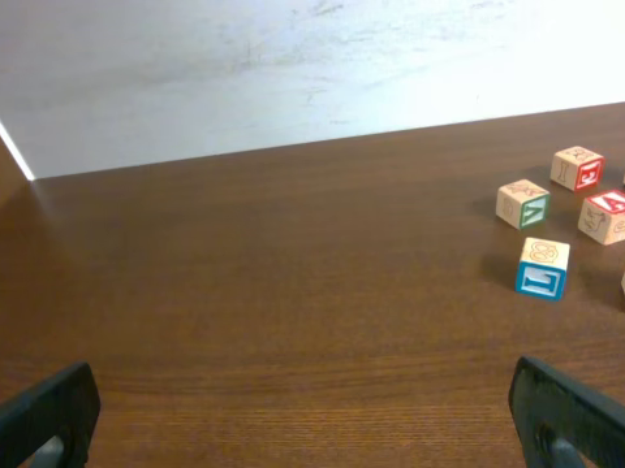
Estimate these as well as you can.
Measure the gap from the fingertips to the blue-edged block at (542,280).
approx. 26.8 centimetres
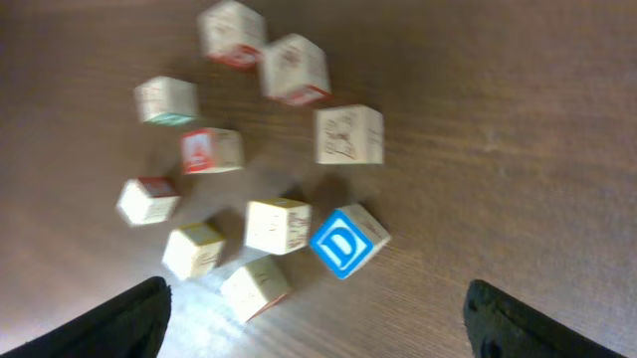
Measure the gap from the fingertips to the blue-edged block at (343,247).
approx. 8.8 centimetres
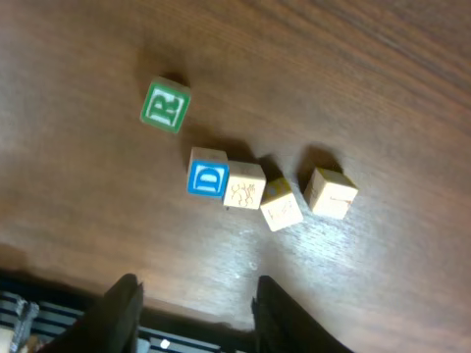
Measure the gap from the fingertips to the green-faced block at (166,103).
approx. 15.9 centimetres
